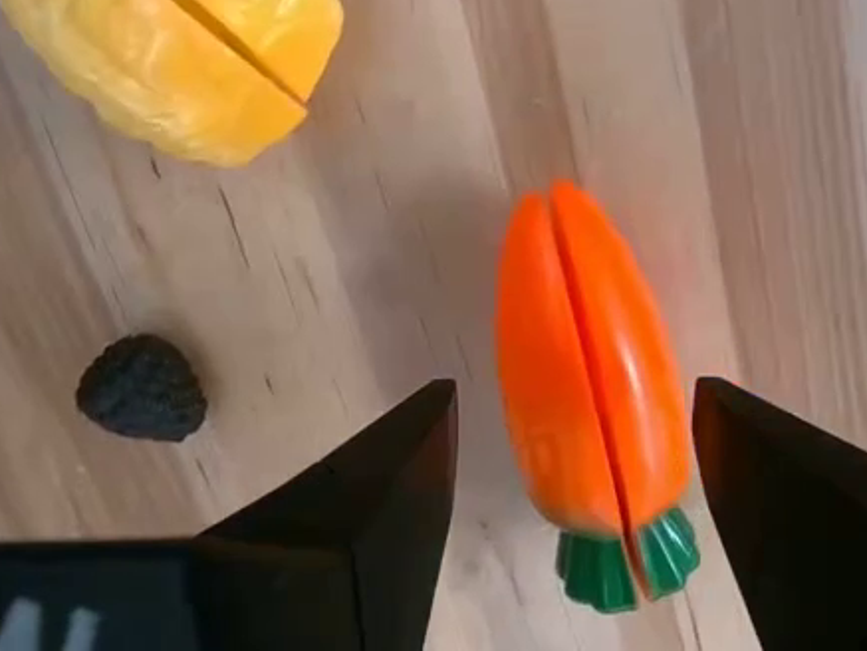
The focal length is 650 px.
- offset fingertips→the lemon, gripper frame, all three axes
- 62 mm to the left, 58 mm up, 7 mm forward.
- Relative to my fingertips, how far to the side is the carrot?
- 3 mm to the right.
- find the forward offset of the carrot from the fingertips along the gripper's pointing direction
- Approximately 12 mm.
